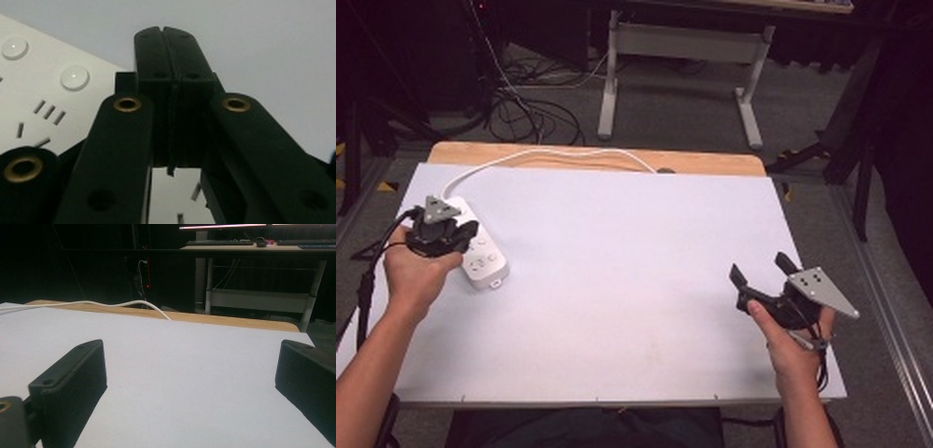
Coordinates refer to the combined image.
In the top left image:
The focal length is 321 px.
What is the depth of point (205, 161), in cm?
8.4
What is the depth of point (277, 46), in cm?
21.0
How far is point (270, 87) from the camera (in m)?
0.193
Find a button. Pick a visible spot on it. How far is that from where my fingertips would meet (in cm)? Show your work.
Where the fingertips would meet: at (167, 75), depth ≈ 11.2 cm
Button: at (76, 77), depth ≈ 16.6 cm
Ahead = object depth - fingertip depth = 16.6 - 11.2 = 5.4 cm
Right of the fingertips ≈ -4.2 cm
Down from the fingertips ≈ 0.2 cm
Total distance = √(ahead² + right² + down²) = √(5.4² + (-4.2)² + 0.2²) = 6.8 cm
